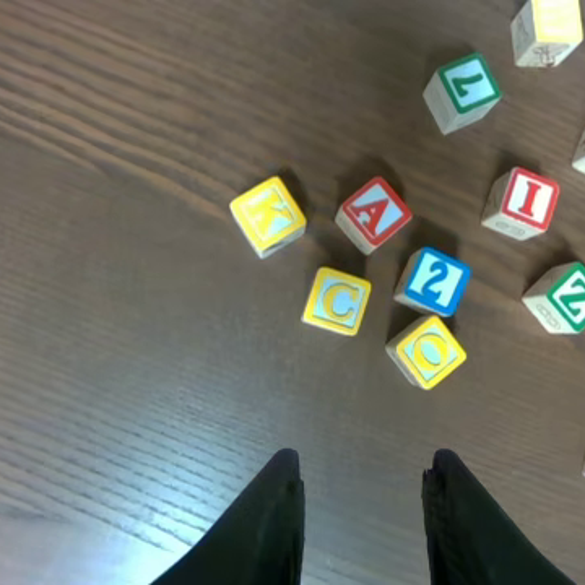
If the green-faced cube at column 462, row 91 tows the yellow block at column 335, row 306 behind it, which way is the pair heading in the image, right or left? right
In a top-to-bottom list of what's in the photo, would the green-faced cube at column 462, row 91 be placed after the yellow block at column 335, row 306? no
Is it true that the green-faced cube at column 462, row 91 is anywhere but the right half of the image? no
